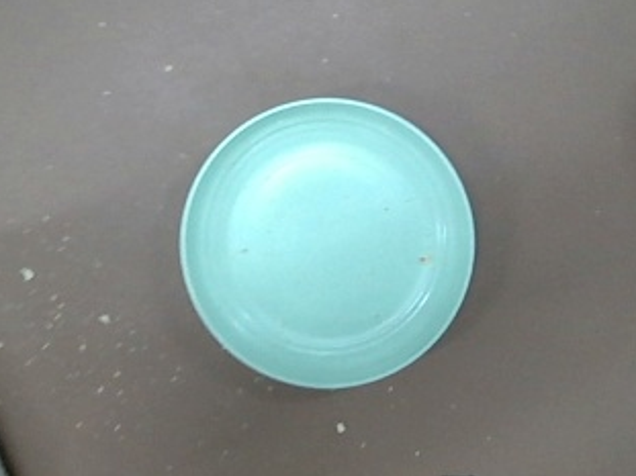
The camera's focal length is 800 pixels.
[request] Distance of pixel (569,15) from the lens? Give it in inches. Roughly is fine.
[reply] roughly 22 inches
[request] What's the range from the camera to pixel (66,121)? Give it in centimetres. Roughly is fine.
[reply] roughly 55 centimetres
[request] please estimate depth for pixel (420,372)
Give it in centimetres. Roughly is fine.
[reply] roughly 58 centimetres
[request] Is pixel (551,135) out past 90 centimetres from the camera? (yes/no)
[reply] no
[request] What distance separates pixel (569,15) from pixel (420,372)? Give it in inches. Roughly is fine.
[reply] roughly 11 inches
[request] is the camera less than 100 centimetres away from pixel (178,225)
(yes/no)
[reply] yes
